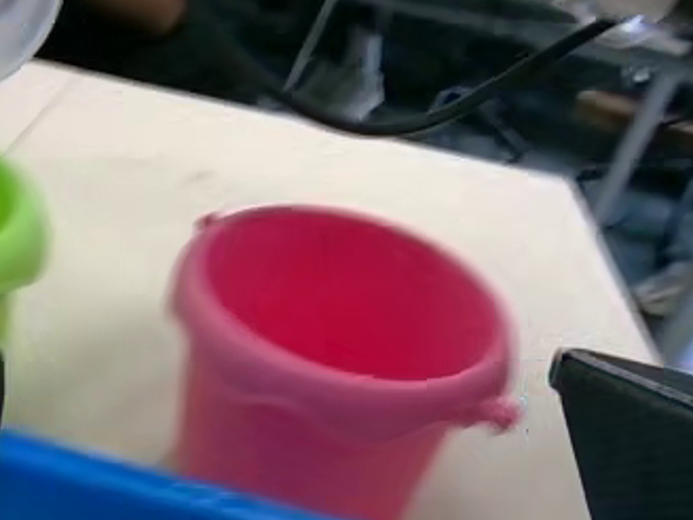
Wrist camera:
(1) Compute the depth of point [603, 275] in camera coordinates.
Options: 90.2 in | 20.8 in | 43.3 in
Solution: 20.8 in
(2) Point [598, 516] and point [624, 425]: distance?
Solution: 0.5 in.
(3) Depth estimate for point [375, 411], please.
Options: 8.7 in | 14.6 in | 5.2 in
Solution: 8.7 in
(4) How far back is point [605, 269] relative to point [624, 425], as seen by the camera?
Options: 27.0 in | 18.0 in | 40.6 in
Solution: 18.0 in
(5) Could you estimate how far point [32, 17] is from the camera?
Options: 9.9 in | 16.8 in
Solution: 9.9 in
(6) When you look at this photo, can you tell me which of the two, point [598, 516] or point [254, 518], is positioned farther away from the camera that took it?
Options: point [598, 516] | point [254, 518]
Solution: point [254, 518]
